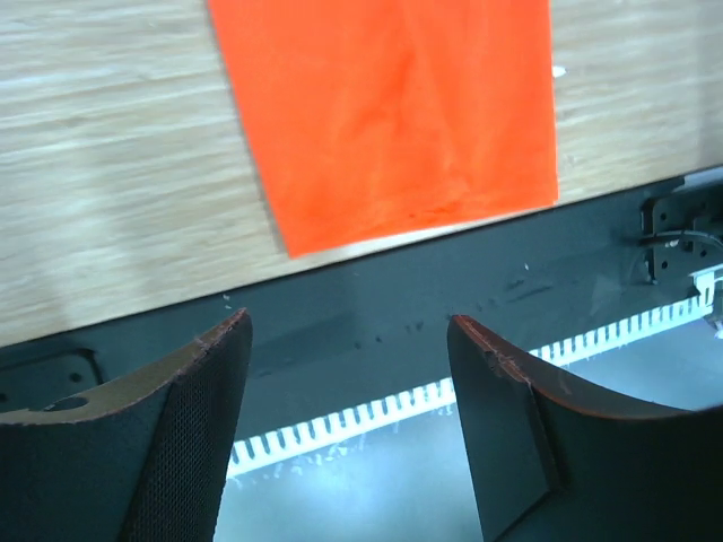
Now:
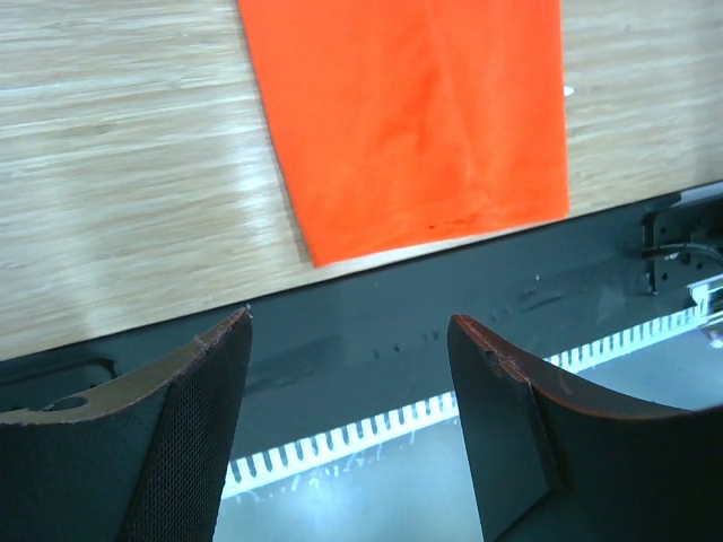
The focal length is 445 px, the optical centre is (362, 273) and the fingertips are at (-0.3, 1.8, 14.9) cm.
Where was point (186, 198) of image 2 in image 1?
[159, 190]
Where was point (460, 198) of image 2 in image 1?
[439, 186]
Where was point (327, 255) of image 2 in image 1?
[302, 246]
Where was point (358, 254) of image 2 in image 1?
[335, 245]
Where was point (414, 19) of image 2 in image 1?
[387, 2]
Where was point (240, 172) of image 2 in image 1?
[212, 163]
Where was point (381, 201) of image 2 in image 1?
[357, 190]
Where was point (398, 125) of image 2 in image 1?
[374, 112]
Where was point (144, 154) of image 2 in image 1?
[115, 146]
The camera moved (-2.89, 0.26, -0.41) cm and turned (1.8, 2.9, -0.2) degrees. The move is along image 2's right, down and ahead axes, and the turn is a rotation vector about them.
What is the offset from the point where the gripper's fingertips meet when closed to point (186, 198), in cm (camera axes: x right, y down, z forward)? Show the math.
Same point in image 1: (159, 190)
Lens distortion: small
With the camera's turn undone = (159, 190) rotated by (-1.8, -2.9, 0.2) degrees = (133, 202)
Shift in x = 133 - 186 = -53 px
Pixels from centre = 133 - 362 = -229 px
Depth = (focal length * move right - pixels from centre * move ahead) / shift = (445 * (-2.89) - (-229) * (-0.41)) / (-53) = (-1286.05 - 93.89) / (-53) = -1379.94 / (-53) = 26.0 cm
Right of the camera = (x - centre x) * depth / focal length = (186 - 362) * 26.0 / 445 = -10.3 cm
Down from the camera = (y - centre y) * depth / focal length = (198 - 273) * 26.0 / 445 = -4.4 cm
Offset = (right, down, depth) - fingertips = (-10.3, -4.4, 26.0) - (-0.3, 1.8, 14.9) = (-10.0, -6.2, 11.1) cm
Between the fingers? no
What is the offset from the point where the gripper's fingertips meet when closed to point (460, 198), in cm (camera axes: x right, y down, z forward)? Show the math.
Same point in image 1: (439, 186)
Lens distortion: small
With the camera's turn undone = (439, 186) rotated by (-1.8, -2.9, 0.2) degrees = (416, 201)
Shift in x = 416 - 460 = -44 px
Pixels from centre = 416 - 362 = 54 px
Depth = (focal length * move right - pixels from centre * move ahead) / shift = (445 * (-2.89) - 54 * (-0.41)) / (-44) = (-1286.05 - (-22.14)) / (-44) = -1263.91 / (-44) = 28.7 cm
Right of the camera = (x - centre x) * depth / focal length = (460 - 362) * 28.7 / 445 = 6.3 cm
Down from the camera = (y - centre y) * depth / focal length = (198 - 273) * 28.7 / 445 = -4.8 cm
Offset = (right, down, depth) - fingertips = (6.3, -4.8, 28.7) - (-0.3, 1.8, 14.9) = (6.6, -6.6, 13.8) cm
Between the fingers? no
